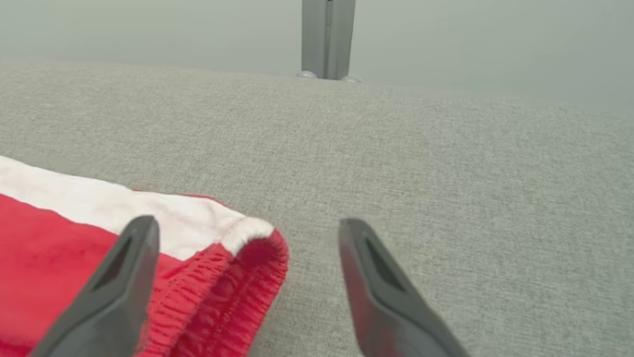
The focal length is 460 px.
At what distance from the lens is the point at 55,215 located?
9.26 inches

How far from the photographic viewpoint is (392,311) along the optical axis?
0.083 m

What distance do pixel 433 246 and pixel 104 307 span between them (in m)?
0.206

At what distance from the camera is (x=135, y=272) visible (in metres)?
0.084

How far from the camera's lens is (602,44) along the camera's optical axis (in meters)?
0.657

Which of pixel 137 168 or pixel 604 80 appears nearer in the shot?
pixel 137 168

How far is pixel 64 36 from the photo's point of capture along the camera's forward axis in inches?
30.53

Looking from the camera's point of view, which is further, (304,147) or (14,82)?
(14,82)

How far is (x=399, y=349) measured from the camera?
0.078 metres

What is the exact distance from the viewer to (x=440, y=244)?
10.11 inches

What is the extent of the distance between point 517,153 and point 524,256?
0.332ft

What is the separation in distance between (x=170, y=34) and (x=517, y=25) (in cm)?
51.3

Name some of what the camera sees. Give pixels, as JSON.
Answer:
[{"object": "waistband", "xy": [194, 333]}]

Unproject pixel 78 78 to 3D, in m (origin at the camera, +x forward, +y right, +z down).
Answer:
(0.428, -0.239, -0.102)

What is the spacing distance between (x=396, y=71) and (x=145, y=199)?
1.815 ft

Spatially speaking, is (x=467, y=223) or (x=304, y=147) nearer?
(x=467, y=223)

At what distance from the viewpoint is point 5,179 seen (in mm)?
254

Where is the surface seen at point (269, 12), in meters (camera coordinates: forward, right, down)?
(0.700, -0.073, -0.253)
